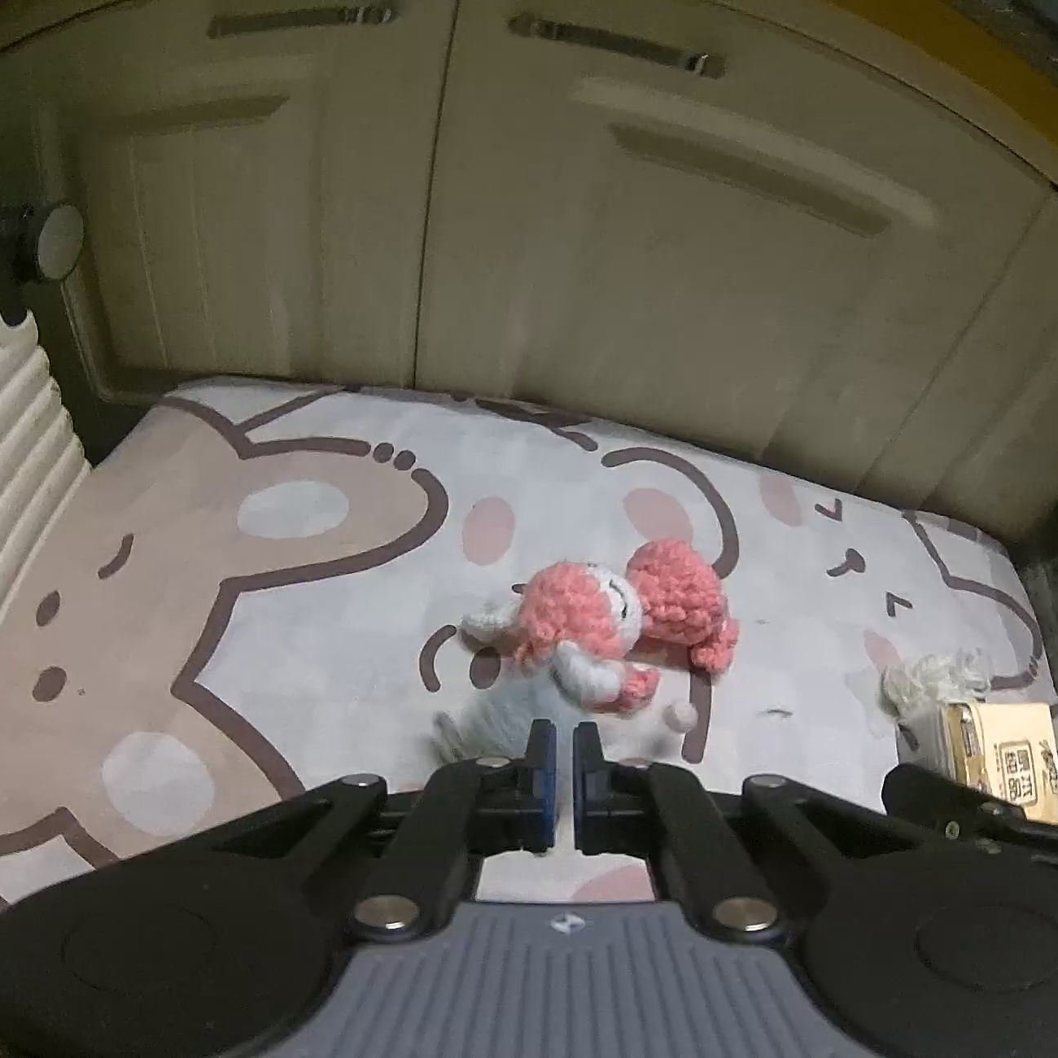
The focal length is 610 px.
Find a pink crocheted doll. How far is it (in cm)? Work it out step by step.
Position in the image: (682, 596)
Endpoints: (654, 541), (708, 672)
Apparent span = √((708 - 654)² + (672 - 541)²) = 142 px
Real span ≈ 7.3 cm
Depth = focal length · real span / apparent span = 610 · 7.3 / 142 = 31.4 cm
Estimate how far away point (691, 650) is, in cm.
31.2
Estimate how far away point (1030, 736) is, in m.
0.161
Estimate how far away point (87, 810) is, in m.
0.199
